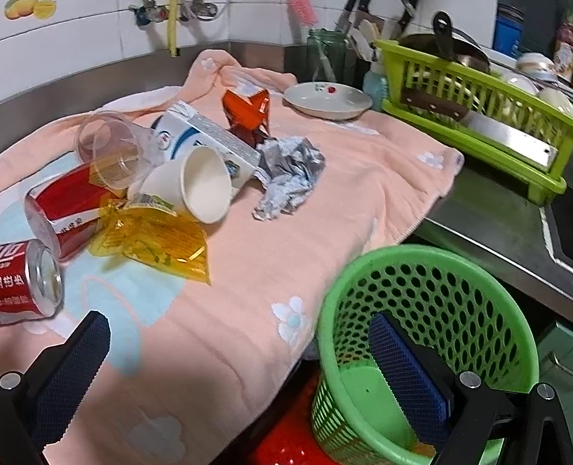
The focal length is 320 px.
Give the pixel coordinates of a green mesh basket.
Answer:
(434,286)

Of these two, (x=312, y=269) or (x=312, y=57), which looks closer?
(x=312, y=269)

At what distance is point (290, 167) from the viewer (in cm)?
34.3

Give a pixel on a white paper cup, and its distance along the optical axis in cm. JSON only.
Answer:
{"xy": [198, 183], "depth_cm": 28.4}

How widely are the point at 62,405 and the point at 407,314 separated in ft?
1.467

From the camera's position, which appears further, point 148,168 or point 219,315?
point 148,168

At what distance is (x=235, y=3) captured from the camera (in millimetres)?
655

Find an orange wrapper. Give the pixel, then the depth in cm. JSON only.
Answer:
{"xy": [245, 110], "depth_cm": 34.9}

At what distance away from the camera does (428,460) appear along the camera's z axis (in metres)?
0.188

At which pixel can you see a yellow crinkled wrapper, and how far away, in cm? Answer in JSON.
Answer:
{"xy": [154, 242], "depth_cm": 25.6}

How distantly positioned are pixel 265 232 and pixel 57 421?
0.888 feet

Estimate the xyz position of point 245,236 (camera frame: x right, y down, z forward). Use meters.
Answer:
(-0.041, 0.004, 0.312)

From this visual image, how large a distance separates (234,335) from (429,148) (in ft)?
1.450

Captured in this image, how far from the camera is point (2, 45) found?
0.952ft

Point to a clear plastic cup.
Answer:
(110, 152)

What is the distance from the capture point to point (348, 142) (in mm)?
493

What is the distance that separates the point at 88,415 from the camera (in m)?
0.158

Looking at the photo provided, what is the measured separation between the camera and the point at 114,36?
0.470m

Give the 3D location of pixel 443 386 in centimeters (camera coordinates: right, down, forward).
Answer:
(4.3, 4.0, 7.1)

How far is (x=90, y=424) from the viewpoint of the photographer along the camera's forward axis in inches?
6.03

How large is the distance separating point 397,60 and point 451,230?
0.316m

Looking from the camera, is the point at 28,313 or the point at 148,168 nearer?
the point at 28,313
